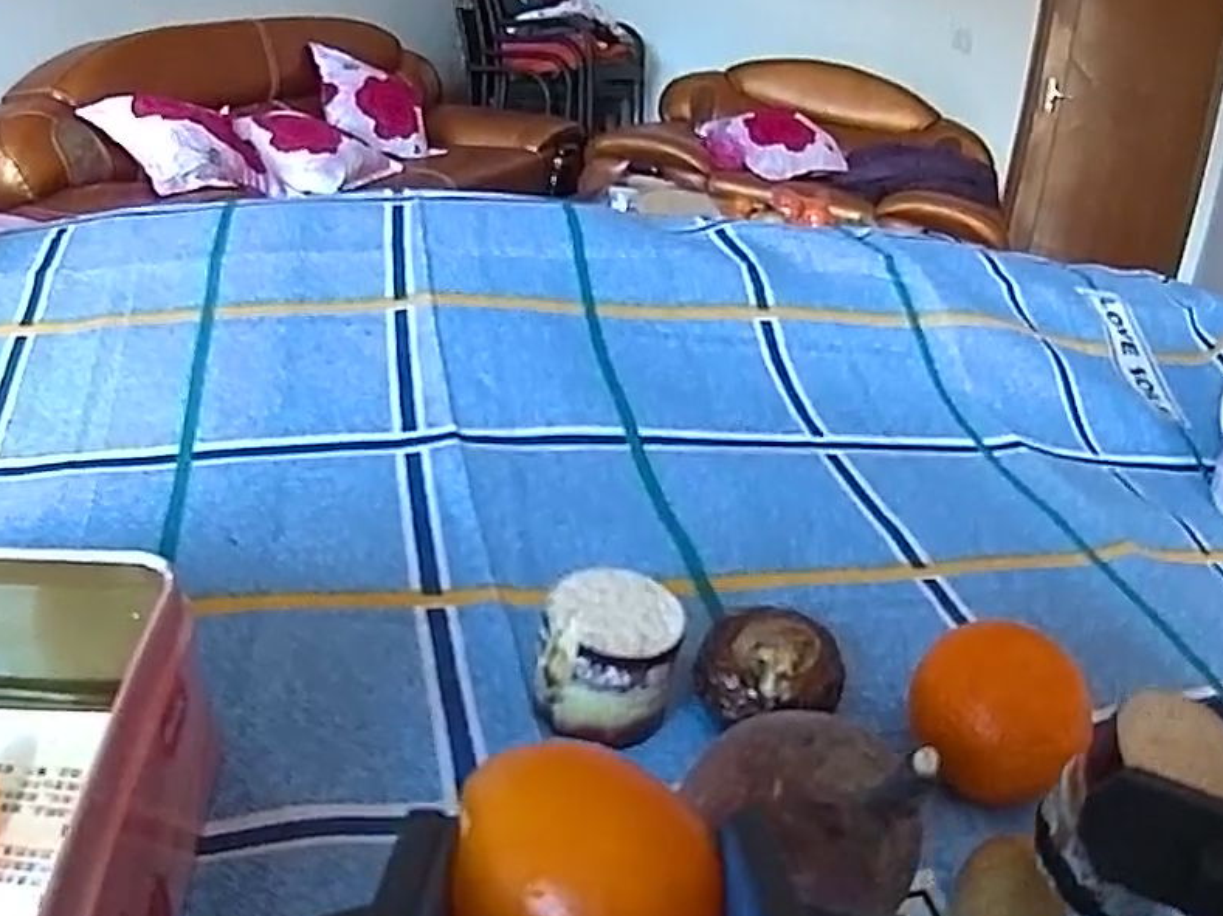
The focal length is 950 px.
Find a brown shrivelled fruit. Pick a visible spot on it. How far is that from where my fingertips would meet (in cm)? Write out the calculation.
Where the fingertips would meet: pixel (583, 845), depth ≈ 13.1 cm
Brown shrivelled fruit: pixel (769, 664), depth ≈ 21.7 cm
Ahead = object depth - fingertip depth = 21.7 - 13.1 = 8.6 cm
Right of the fingertips ≈ 4.3 cm
Down from the fingertips ≈ -2.0 cm
Total distance = √(ahead² + right² + down²) = √(8.6² + 4.3² + (-2.0)²) = 9.8 cm
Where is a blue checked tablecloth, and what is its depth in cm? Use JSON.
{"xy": [335, 408], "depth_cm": 32.0}
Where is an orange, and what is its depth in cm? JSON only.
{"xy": [586, 884], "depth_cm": 10.2}
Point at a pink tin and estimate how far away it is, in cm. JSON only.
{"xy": [134, 873], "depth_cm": 14.4}
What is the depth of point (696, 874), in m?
0.108
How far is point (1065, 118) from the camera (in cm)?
335.6
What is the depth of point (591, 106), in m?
3.507
